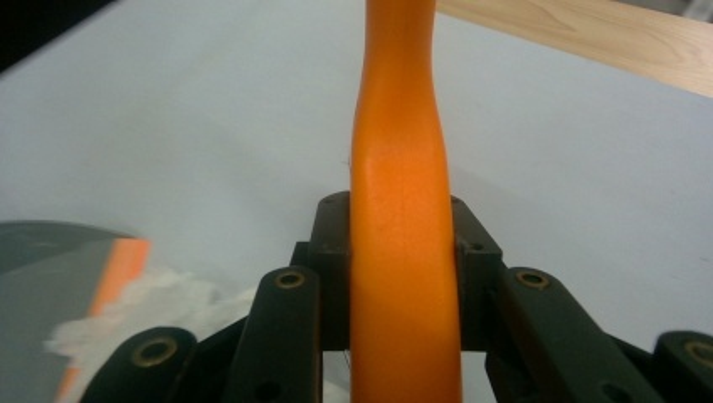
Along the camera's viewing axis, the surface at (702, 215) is one hundred seventy millimetres out.
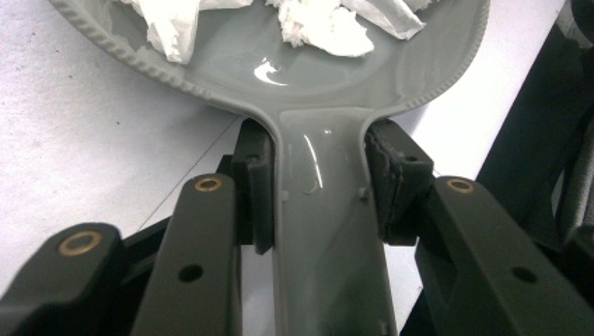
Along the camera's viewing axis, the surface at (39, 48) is one hundred three millimetres out.
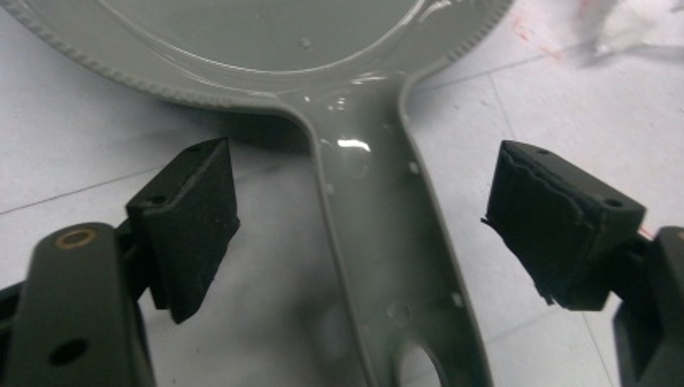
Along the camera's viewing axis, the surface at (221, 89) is ninety-nine millimetres out.
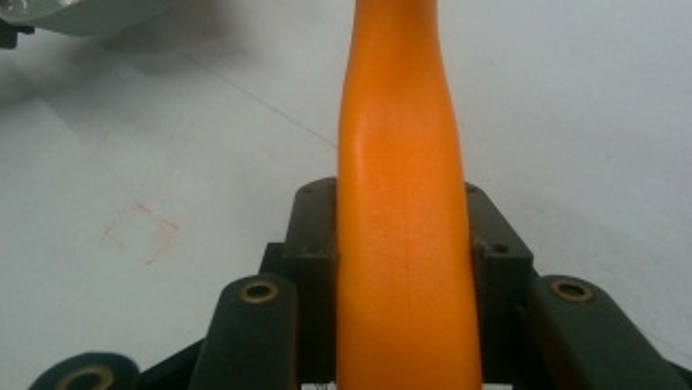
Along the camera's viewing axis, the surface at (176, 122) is two hundred ninety-seven millimetres out.
